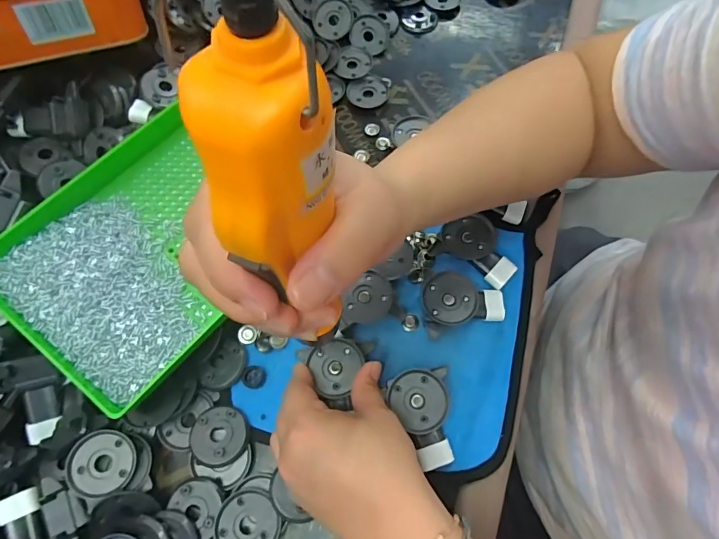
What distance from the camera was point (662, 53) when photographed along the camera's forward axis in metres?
0.24

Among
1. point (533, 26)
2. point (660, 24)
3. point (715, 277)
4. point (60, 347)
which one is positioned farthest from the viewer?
point (533, 26)

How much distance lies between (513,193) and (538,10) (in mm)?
342

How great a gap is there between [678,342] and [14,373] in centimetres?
42.4

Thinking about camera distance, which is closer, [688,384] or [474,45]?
[688,384]

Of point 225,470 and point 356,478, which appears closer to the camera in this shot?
point 356,478

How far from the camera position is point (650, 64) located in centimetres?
24.8

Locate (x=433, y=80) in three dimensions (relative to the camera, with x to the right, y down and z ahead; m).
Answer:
(0.076, -0.196, 0.456)

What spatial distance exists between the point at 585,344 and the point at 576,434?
0.229 ft

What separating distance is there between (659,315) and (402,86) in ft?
1.04

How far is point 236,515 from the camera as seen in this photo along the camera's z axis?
0.30 meters

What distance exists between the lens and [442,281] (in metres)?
0.34

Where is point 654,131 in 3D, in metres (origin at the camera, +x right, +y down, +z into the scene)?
(0.169, -0.079, 0.252)

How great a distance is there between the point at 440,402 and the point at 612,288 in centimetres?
17.4

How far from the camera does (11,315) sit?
293mm

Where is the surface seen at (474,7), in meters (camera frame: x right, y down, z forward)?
(0.131, -0.298, 0.500)

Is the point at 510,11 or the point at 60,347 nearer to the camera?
the point at 60,347

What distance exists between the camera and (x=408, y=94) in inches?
17.69

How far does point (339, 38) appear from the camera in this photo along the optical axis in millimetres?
462

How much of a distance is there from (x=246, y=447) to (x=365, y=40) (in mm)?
412

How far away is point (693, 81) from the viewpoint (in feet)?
0.75

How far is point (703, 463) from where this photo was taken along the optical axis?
222 millimetres

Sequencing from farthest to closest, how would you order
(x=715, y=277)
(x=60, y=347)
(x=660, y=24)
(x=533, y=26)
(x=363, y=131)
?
(x=533, y=26)
(x=363, y=131)
(x=60, y=347)
(x=660, y=24)
(x=715, y=277)
